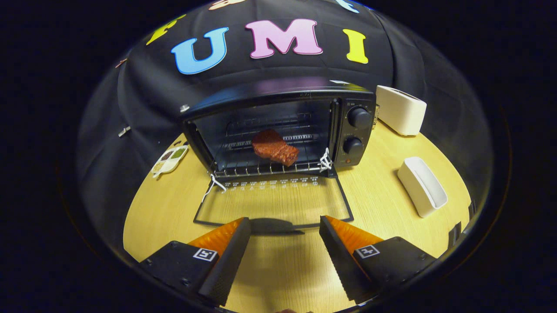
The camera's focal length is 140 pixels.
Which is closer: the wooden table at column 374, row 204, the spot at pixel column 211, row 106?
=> spot at pixel column 211, row 106
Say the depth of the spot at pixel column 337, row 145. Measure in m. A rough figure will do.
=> 0.23
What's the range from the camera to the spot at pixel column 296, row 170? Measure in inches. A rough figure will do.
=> 10
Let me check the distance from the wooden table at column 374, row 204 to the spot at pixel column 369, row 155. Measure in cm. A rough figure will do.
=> 15
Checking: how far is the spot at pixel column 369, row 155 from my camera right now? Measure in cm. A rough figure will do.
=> 31
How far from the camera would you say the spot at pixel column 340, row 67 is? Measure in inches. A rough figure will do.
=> 22
